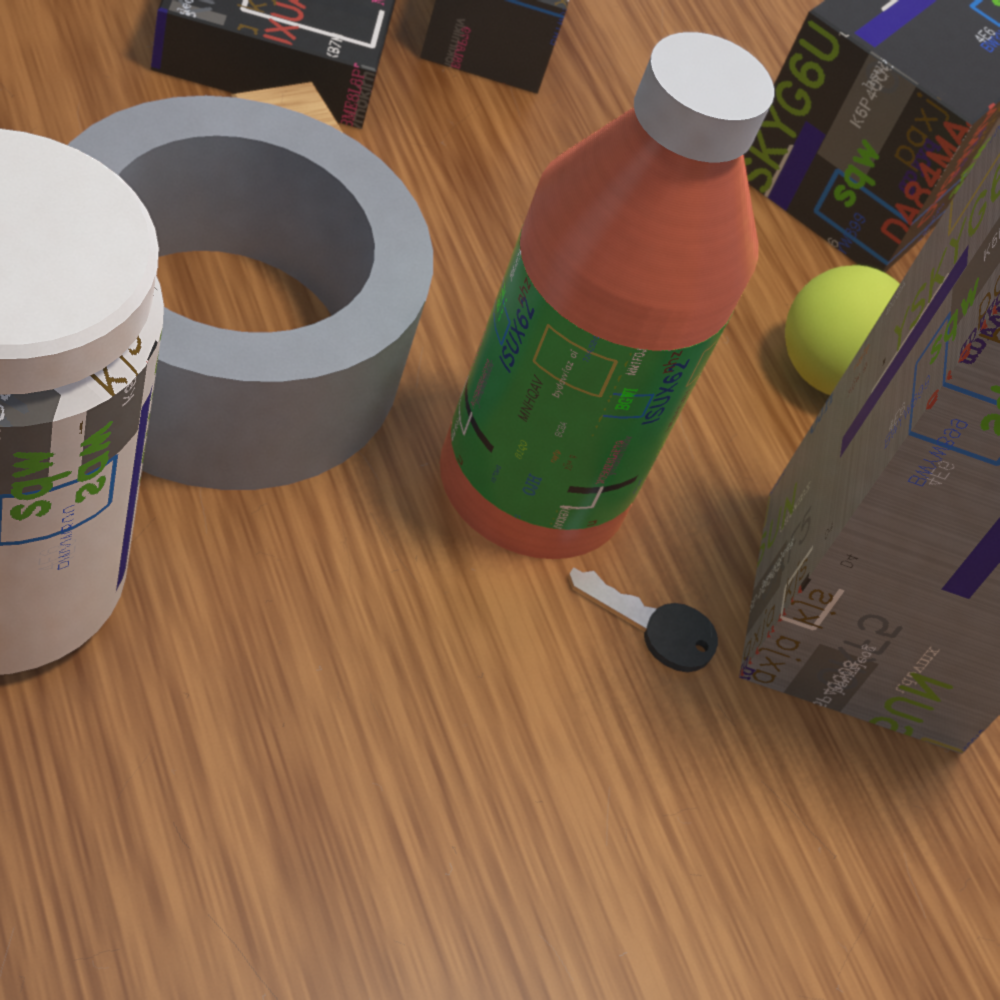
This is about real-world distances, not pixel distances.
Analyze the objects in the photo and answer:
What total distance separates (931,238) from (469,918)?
21.0cm

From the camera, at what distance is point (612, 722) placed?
1.557ft

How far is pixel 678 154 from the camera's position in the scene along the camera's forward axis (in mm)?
402

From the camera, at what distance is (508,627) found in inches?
19.08

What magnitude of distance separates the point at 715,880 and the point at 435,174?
0.262 m

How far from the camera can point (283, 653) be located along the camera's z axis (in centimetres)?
46.1

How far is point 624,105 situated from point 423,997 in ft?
1.152

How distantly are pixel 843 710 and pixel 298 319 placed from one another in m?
0.202

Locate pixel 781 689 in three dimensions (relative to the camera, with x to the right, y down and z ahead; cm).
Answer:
(8.0, 5.4, 49.3)

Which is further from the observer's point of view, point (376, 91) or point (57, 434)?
point (376, 91)

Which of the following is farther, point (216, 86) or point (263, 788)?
point (216, 86)

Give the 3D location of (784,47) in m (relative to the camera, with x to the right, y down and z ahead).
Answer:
(0.112, -0.179, 0.683)

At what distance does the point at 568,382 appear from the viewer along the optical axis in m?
0.444

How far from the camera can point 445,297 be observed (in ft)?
1.821

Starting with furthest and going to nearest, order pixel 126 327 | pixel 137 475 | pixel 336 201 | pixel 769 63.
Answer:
pixel 769 63 → pixel 336 201 → pixel 137 475 → pixel 126 327

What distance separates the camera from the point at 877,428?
0.436 m

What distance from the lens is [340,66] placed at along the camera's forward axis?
1.877ft

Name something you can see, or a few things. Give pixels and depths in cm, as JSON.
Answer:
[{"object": "bottle", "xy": [611, 306], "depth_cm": 42.1}]
